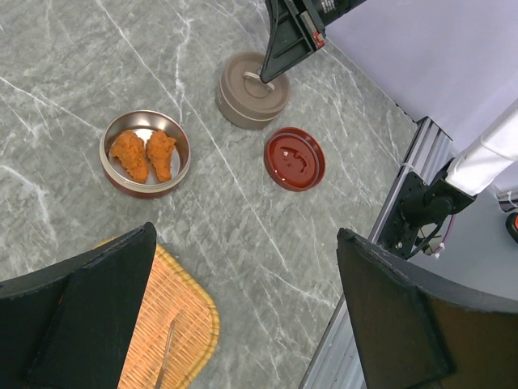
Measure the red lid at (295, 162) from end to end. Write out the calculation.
True size ≈ 11.6 cm
Opposite edges: (279, 130), (308, 188)
Size in pixels = √((308 − 279)² + (188 − 130)²) = 65 px
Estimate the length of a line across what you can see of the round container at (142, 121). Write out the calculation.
True size ≈ 11.4 cm
Opposite edges: (99, 153), (190, 153)
Size in pixels = 190 − 99 = 91 px
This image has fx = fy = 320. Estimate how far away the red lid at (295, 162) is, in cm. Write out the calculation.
Depth = focal length × true size ÷ size in pixels = 320 × 11.6 ÷ 65 = 57.1 cm
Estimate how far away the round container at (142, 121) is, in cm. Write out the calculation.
Depth = focal length × true size ÷ size in pixels = 320 × 11.4 ÷ 91 = 40.1 cm
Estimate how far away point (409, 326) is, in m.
0.078
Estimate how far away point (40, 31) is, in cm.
45.8
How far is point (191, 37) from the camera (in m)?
0.564
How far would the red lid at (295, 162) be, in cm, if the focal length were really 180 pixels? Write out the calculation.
Depth = focal length × true size ÷ size in pixels = 180 × 11.6 ÷ 65 = 32.1 cm
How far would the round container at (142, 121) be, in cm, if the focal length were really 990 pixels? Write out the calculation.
Depth = focal length × true size ÷ size in pixels = 990 × 11.4 ÷ 91 = 124.0 cm
